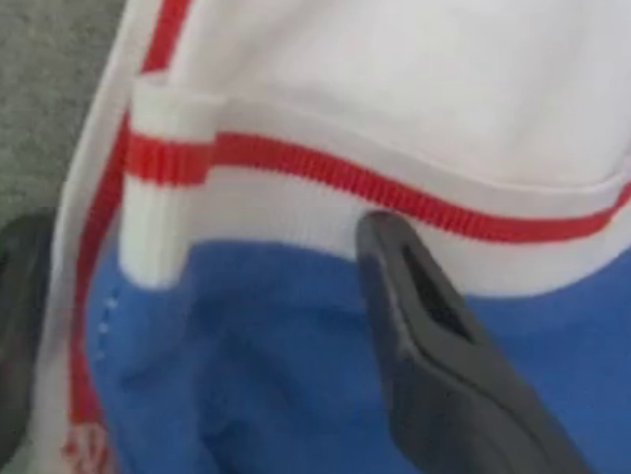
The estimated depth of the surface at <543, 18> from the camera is one hundred twenty-three millimetres.
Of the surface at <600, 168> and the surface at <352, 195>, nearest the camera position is the surface at <352, 195>.
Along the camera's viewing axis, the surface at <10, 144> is ninety-five millimetres out.
